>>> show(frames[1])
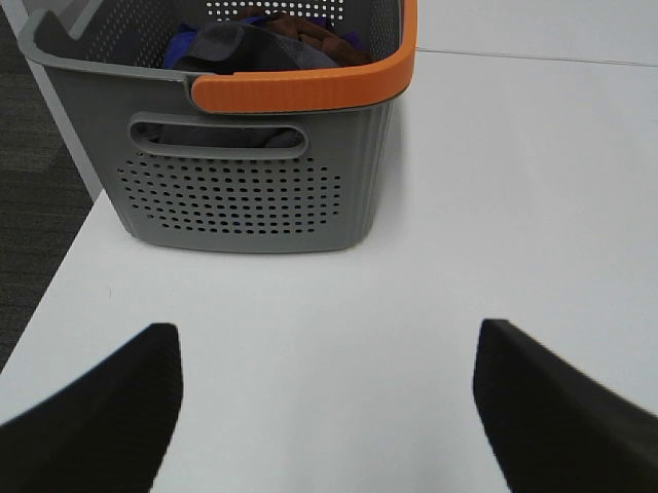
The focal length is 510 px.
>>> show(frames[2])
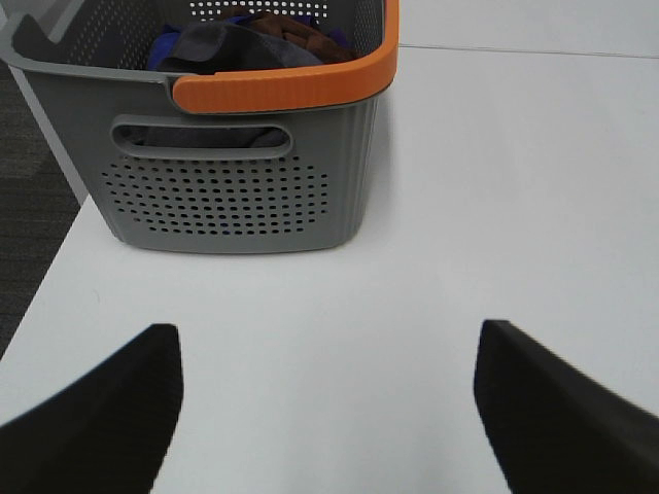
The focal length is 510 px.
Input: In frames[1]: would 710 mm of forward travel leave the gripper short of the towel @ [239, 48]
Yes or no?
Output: no
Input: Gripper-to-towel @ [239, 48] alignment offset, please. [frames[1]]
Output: left: 80 mm and up: 56 mm
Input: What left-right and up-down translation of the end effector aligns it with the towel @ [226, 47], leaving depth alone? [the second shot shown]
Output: left: 92 mm and up: 58 mm
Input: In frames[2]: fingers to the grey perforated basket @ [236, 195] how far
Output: 280 mm
